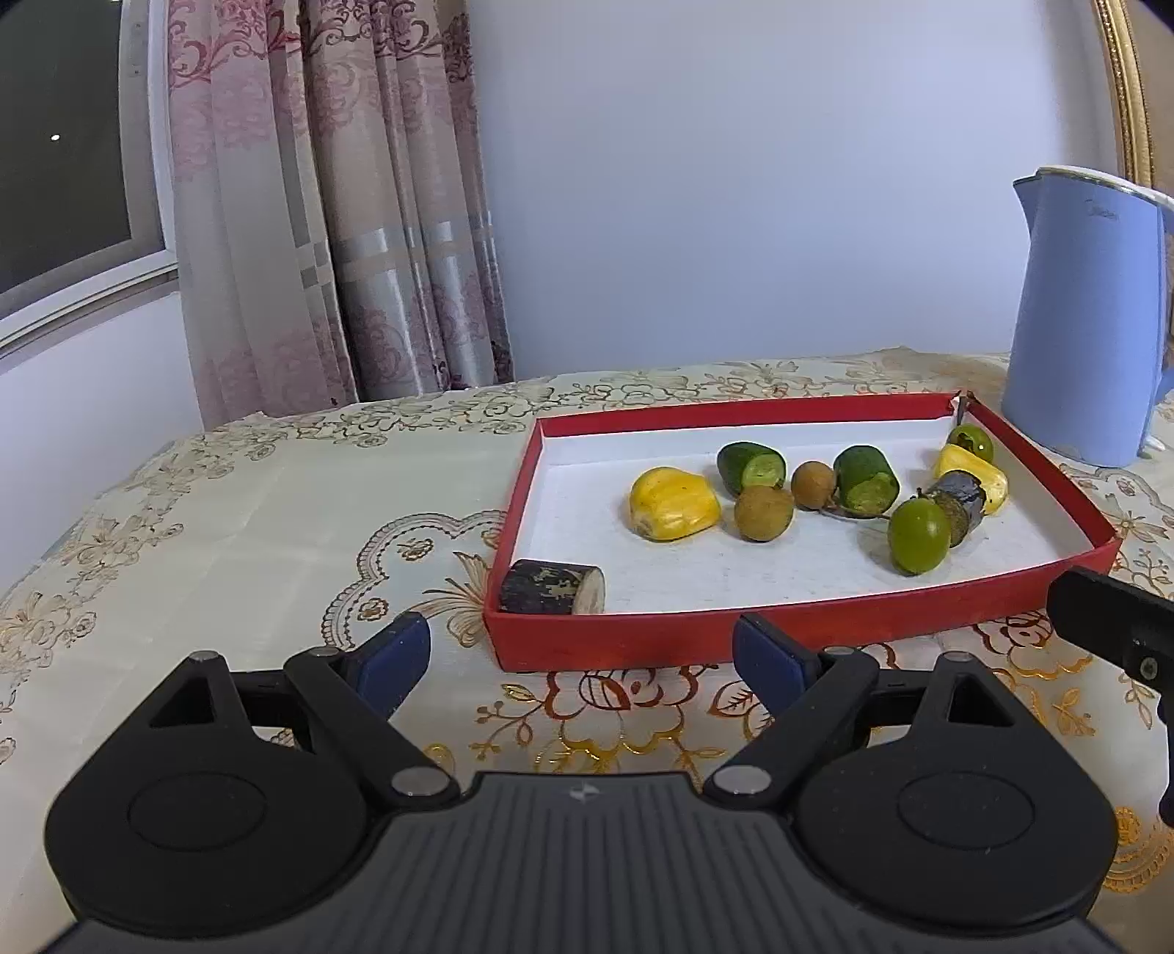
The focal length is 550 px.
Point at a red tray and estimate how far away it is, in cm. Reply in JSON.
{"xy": [1049, 508], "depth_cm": 23.6}
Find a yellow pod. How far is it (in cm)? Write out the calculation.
Location: (670, 501)
Edge pixels: (631, 516), (710, 487)
Apparent span = √((710 − 631)² + (516 − 487)²) = 84 px
Real span ≈ 4.4 cm
Distance = focal length × real span / apparent span = 550 × 4.4 / 84 = 28.8 cm
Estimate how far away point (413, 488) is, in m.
0.364
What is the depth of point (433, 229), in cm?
90.3
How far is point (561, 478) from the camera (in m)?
0.348
